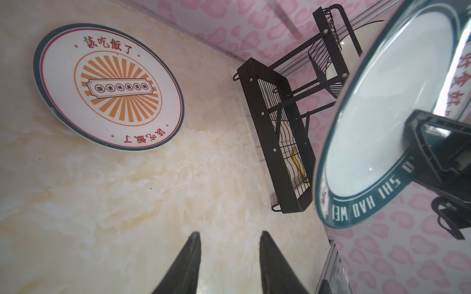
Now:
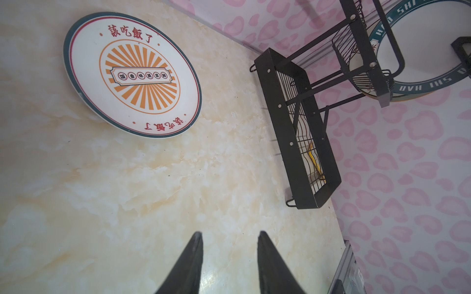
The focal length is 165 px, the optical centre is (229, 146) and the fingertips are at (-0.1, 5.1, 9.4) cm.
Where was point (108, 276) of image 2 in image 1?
out of view
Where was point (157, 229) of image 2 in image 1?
[139, 245]
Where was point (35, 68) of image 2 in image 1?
[0, 82]
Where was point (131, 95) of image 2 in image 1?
[109, 107]
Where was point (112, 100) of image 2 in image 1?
[88, 113]
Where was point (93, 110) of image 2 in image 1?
[66, 125]
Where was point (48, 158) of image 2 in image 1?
[15, 178]
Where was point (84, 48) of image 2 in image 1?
[57, 60]
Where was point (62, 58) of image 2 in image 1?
[32, 72]
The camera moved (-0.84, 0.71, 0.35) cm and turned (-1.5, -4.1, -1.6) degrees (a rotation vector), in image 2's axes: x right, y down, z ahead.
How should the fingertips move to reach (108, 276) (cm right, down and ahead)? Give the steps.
Same point in image 1: out of view, so can't triangulate
Depth by eye ≈ 17.2 cm
Right of the camera ≈ -12.7 cm
Down from the camera ≈ 12.7 cm
From the fingertips = (right, down, depth) - fingertips = (-12.7, 12.7, 17.2) - (-0.1, 5.1, 9.4) = (-12.6, 7.6, 7.8) cm
Is that point where the fingertips would close? no
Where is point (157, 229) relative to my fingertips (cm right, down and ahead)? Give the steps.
Same point in image 1: (139, 245)
Lens distortion: small
With the camera's turn undone = (139, 245) rotated by (1.5, 4.1, 1.6) degrees = (152, 234)
Disparity in x = 152 - 157 = -5 px, too small to triangulate
Depth by eye ≈ 21.5 cm
Right of the camera ≈ -9.3 cm
Down from the camera ≈ 10.1 cm
From the fingertips = (right, down, depth) - fingertips = (-9.3, 10.1, 21.5) - (-0.1, 5.1, 9.4) = (-9.2, 5.0, 12.1) cm
Is that point where the fingertips would close? no
